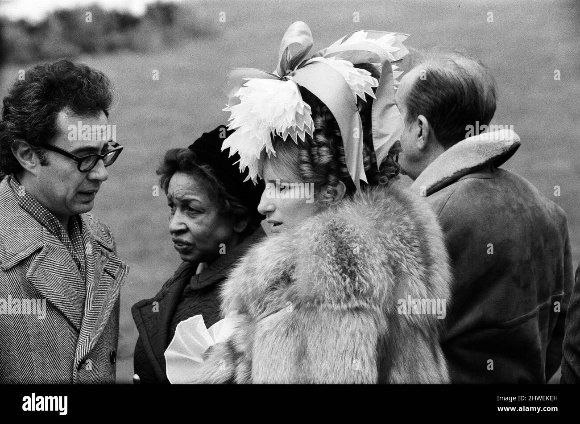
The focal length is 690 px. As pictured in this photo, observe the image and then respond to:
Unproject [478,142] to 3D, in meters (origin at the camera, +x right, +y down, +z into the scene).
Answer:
(0.70, -0.26, 2.56)

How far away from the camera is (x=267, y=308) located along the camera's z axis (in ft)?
6.72

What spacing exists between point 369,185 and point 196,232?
87cm

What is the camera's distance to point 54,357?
2436 millimetres

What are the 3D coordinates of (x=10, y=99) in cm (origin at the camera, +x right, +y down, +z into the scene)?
(-102, -41, 251)

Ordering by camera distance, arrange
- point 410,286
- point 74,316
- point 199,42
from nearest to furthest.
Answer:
point 410,286 → point 74,316 → point 199,42

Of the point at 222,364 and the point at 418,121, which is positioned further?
the point at 418,121

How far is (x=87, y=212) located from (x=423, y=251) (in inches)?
55.6

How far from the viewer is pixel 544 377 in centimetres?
266

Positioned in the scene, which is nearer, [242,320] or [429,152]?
[242,320]

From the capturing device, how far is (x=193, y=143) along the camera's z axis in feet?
9.16

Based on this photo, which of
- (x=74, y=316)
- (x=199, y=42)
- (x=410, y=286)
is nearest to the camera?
(x=410, y=286)

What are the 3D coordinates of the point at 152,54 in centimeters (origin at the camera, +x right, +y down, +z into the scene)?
(-72, -83, 362)

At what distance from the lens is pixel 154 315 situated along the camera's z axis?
2.79 meters

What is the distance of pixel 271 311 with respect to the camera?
2.04 m

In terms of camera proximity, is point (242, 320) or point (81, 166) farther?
point (81, 166)

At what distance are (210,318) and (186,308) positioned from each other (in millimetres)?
153

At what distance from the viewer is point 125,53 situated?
3535mm

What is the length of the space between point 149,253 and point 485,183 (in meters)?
1.81

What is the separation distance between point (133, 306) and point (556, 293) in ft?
5.53

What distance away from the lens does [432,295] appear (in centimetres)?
202

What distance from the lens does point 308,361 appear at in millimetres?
1977

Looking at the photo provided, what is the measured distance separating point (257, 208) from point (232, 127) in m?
0.56
